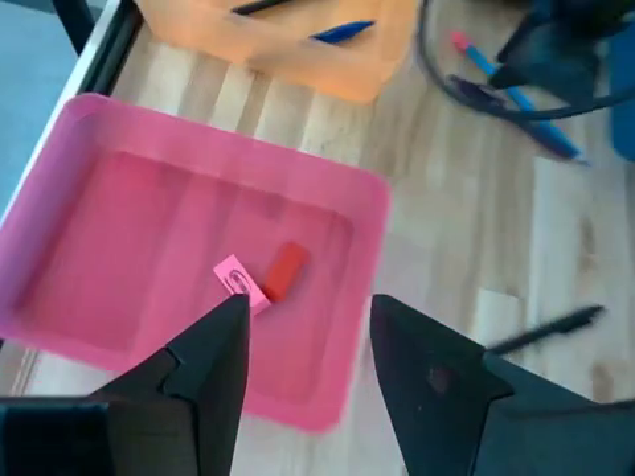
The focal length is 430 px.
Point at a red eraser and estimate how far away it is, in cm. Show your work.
Pixel: (291, 257)
Opposite edges: (267, 297), (299, 245)
Size in the image = sqrt((299 - 267)^2 + (297 - 245)^2) = 61 px
Real size ≈ 5.0 cm
Distance = focal length * real size / size in the image = 430 * 5.0 / 61 = 35.2 cm
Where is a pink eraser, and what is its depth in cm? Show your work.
Pixel: (232, 275)
Opposite edges: (223, 262), (260, 311)
Size in the image = sqrt((260 - 223)^2 + (311 - 262)^2) = 61 px
Real size ≈ 5.0 cm
Distance = focal length * real size / size in the image = 430 * 5.0 / 61 = 35.2 cm
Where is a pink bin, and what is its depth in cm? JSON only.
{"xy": [159, 193], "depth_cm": 36.9}
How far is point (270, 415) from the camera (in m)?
0.31
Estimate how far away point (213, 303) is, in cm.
34.4
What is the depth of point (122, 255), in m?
0.35
